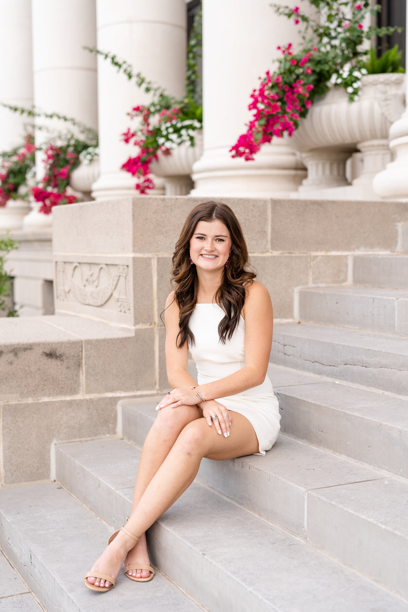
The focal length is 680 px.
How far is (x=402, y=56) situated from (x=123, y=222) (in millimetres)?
4138

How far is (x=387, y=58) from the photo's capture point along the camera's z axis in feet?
17.4

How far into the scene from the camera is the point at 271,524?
2.67 meters

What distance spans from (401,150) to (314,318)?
1.39m

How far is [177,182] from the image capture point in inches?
305

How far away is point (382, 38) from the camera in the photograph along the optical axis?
280 inches

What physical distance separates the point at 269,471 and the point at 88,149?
752cm

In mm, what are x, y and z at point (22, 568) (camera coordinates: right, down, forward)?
(-819, 1187, 3100)

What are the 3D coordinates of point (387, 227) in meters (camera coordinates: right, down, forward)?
(1.30, -0.55, 4.85)

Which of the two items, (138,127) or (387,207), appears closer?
(387,207)

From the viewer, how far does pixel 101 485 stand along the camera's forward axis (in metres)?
3.34

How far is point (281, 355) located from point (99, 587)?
6.49 ft

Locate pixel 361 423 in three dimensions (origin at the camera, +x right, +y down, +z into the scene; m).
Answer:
(0.65, 0.48, 2.83)

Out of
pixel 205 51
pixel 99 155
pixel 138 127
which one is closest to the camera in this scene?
pixel 205 51

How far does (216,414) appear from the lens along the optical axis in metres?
2.72

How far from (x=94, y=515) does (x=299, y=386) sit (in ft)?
4.00

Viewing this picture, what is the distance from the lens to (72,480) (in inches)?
147

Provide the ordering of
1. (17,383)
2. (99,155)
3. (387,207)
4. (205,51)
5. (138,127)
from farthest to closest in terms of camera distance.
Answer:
(99,155) > (138,127) > (205,51) > (387,207) > (17,383)

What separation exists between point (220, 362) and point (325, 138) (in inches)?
117

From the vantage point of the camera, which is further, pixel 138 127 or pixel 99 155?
pixel 99 155

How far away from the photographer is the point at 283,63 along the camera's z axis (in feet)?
17.0

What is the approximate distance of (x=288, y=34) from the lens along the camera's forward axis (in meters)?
5.50

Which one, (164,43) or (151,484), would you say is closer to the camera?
(151,484)
